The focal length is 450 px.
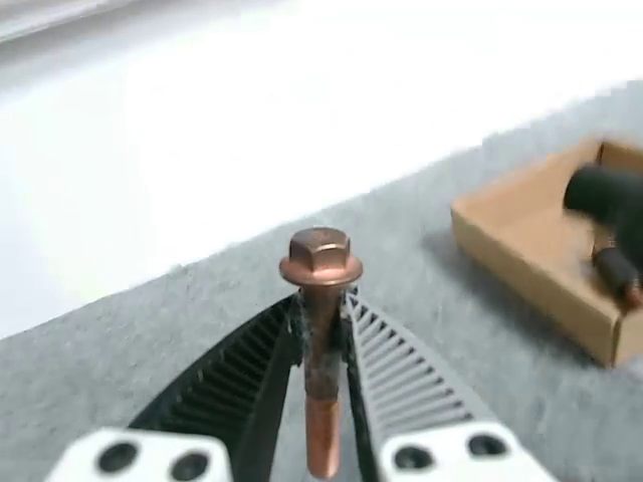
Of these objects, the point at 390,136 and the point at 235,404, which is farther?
the point at 390,136

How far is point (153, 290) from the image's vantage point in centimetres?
45.5

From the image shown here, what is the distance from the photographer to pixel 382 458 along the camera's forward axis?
2.90 inches

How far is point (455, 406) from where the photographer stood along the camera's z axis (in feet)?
0.288

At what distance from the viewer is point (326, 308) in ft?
0.424

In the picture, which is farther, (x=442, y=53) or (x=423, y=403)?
(x=442, y=53)

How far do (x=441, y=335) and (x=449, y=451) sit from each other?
9.68 inches

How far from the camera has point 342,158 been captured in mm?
482

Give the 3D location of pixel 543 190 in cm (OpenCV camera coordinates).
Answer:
(18.8, -4.3, 38.4)

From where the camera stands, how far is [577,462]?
0.731 feet

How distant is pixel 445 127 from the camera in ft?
1.661

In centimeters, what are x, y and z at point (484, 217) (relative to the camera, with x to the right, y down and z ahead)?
(13.5, -1.9, 37.3)

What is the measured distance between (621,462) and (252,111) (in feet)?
1.235

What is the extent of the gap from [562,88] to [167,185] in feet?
1.513

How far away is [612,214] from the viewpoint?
133mm

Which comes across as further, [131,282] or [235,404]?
[131,282]

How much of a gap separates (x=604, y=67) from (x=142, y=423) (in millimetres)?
637
